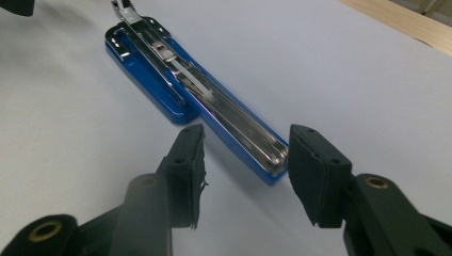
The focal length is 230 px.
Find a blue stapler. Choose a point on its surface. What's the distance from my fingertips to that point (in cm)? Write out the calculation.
Where the fingertips would meet: pixel (244, 141), depth ≈ 11.2 cm
Blue stapler: pixel (189, 95), depth ≈ 16.2 cm
Ahead = object depth − fingertip depth = 16.2 − 11.2 = 5.0 cm
Right of the fingertips ≈ -3.4 cm
Down from the fingertips ≈ -2.9 cm
Distance = √(ahead² + right² + down²) = √(5.0² + (-3.4)² + (-2.9)²) = 6.7 cm
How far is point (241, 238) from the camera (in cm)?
14.2
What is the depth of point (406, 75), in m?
0.224
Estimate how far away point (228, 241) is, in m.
0.141
